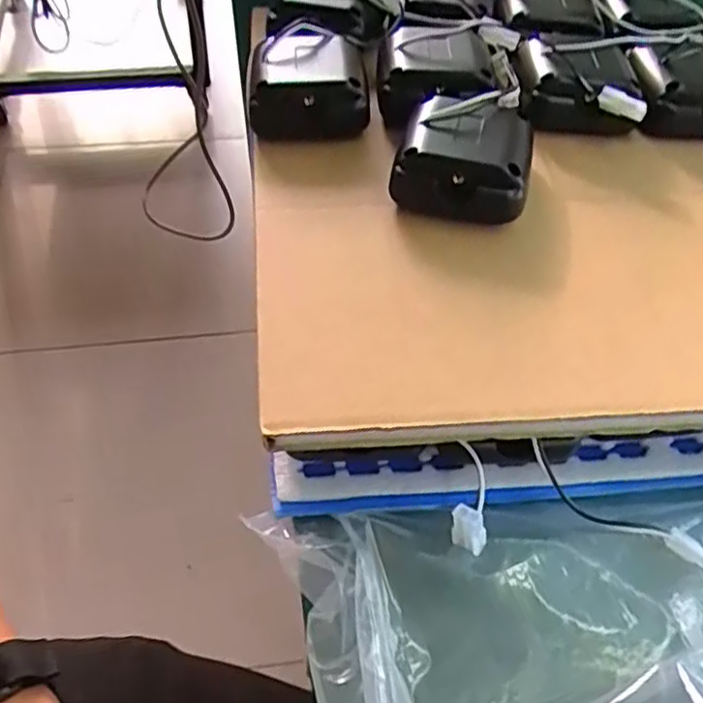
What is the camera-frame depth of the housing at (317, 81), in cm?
39.8
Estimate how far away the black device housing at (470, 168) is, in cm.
35.0
